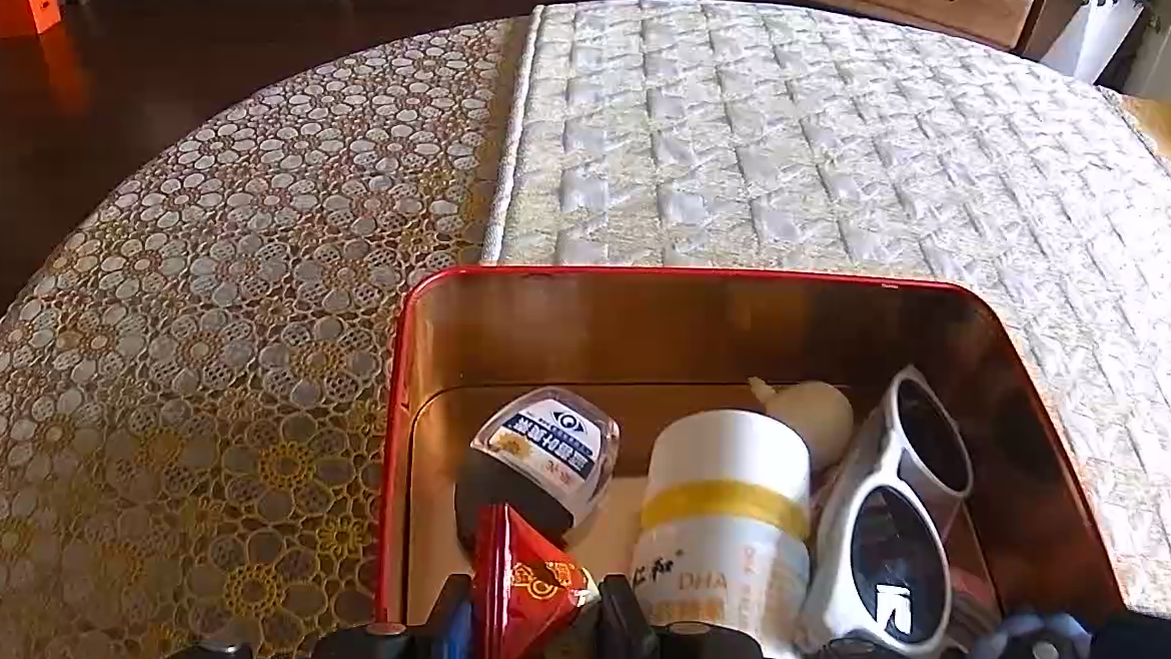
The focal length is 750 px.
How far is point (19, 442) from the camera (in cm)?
23.8
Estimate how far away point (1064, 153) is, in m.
0.403
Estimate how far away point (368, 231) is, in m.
0.311
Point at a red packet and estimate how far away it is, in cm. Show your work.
Location: (531, 589)
Edge pixels: (475, 589), (596, 587)
Apparent size = √((596 − 475)² + (589 − 587)²) = 121 px
Actual size ≈ 2.2 cm
Distance from the camera = focal length × actual size / apparent size = 750 × 2.2 / 121 = 13.6 cm
